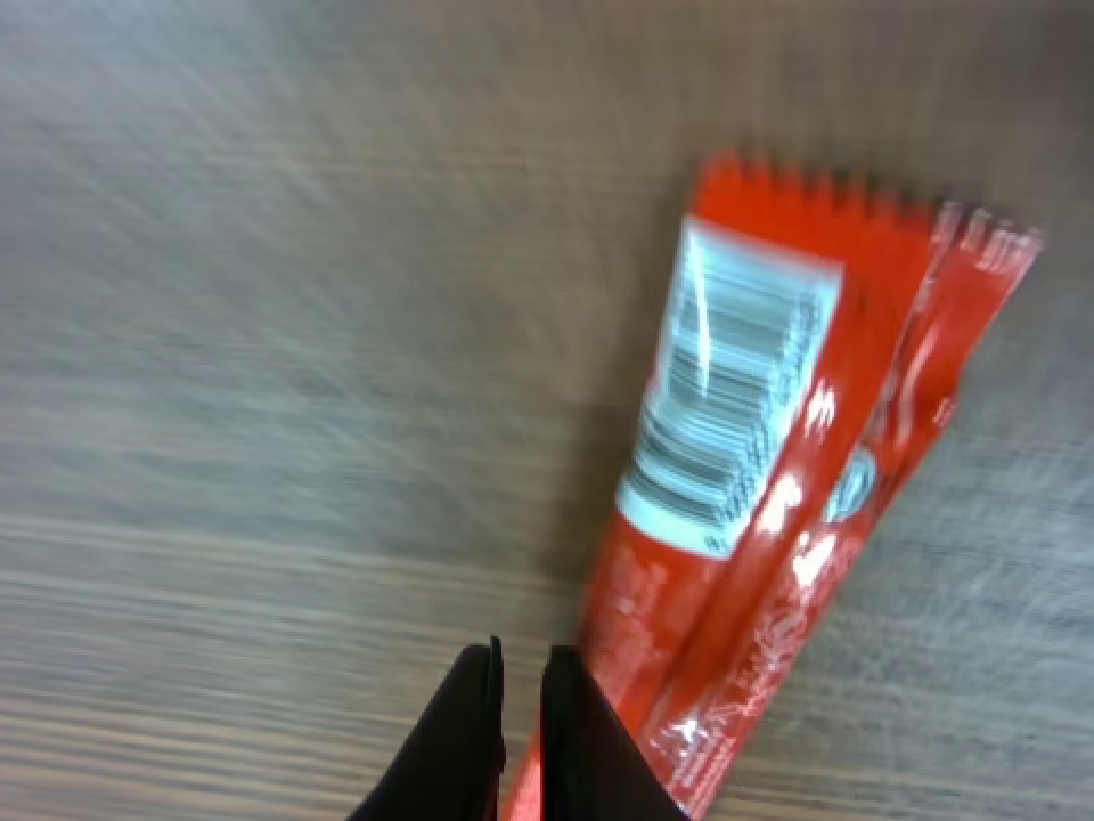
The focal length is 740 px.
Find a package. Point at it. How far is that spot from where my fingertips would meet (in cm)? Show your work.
Where the fingertips would meet: pixel (517, 680), depth ≈ 9.5 cm
Package: pixel (807, 252), depth ≈ 7.1 cm
Ahead = object depth − fingertip depth = 7.1 − 9.5 = -2.4 cm
Right of the fingertips ≈ 2.8 cm
Down from the fingertips ≈ -5.0 cm
Straight-line distance = √(ahead² + right² + down²) = √((-2.4)² + 2.8² + (-5.0)²) = 6.2 cm
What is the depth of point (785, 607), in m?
0.088
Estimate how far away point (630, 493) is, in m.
0.090
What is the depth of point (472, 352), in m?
0.089
